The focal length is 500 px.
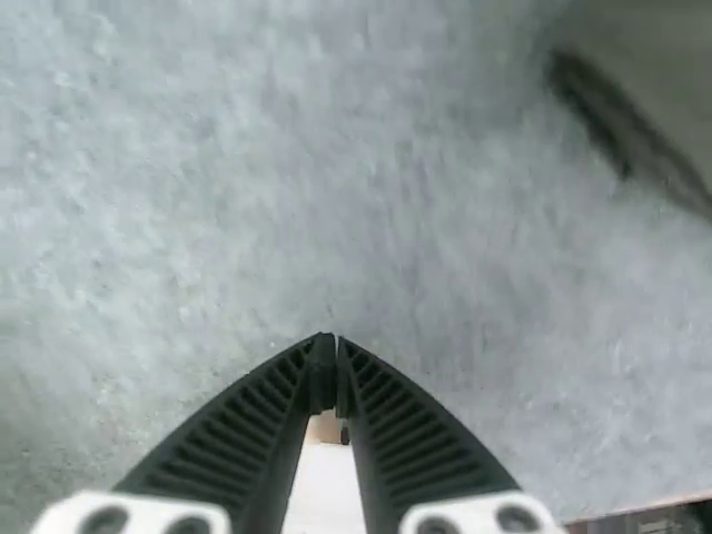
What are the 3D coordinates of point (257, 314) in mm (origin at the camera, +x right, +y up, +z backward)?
(-51, -22, -231)

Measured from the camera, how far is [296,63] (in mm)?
201

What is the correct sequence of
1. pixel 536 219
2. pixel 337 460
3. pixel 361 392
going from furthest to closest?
pixel 337 460 → pixel 536 219 → pixel 361 392

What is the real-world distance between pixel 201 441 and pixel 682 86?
190 millimetres

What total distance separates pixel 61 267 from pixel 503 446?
0.227 metres

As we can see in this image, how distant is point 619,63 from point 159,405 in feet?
0.807

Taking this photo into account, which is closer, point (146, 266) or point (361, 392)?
point (361, 392)

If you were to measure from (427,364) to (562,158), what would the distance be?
110 millimetres

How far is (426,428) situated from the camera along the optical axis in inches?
3.88

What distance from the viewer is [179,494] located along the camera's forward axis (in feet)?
0.258

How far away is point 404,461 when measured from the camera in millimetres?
90

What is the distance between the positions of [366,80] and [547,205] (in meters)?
0.093

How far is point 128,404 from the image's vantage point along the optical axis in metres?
0.249

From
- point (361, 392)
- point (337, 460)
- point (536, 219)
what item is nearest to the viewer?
point (361, 392)

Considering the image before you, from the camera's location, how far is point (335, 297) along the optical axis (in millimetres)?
229

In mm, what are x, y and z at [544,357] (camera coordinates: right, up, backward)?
(85, -43, -239)

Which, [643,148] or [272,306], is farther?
[272,306]

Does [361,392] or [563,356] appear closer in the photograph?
[361,392]

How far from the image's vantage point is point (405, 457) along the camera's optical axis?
0.298ft

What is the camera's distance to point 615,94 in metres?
0.185

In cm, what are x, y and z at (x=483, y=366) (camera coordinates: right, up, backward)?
(5.6, -4.8, -24.1)

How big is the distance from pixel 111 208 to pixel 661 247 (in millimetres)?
243

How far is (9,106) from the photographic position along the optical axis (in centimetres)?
20.7
